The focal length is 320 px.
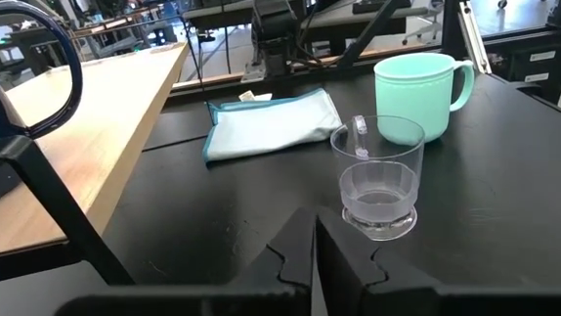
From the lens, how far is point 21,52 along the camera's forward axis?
3470 millimetres

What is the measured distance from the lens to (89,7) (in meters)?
3.680

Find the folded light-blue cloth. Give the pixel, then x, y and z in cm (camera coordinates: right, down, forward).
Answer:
[274,125], at (-1.0, -4.9, 48.4)

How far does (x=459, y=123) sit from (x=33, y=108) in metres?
0.467

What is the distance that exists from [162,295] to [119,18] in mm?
4572

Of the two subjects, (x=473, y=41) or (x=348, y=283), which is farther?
(x=473, y=41)

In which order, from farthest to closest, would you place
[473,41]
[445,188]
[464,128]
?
[473,41] > [464,128] > [445,188]

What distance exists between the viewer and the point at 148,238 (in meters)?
0.323

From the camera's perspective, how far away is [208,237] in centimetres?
30.8

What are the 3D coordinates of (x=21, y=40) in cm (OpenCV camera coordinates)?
(-264.4, -119.9, 328.5)

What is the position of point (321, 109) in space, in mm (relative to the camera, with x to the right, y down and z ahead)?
(64, -76, 499)

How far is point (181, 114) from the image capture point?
2.026 ft

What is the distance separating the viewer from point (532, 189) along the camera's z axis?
0.934 feet

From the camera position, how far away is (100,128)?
193mm

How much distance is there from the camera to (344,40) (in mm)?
919

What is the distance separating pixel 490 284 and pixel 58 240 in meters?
0.253

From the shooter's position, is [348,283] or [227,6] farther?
[227,6]

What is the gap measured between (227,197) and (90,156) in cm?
20.9

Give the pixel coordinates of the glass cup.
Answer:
[378, 179]
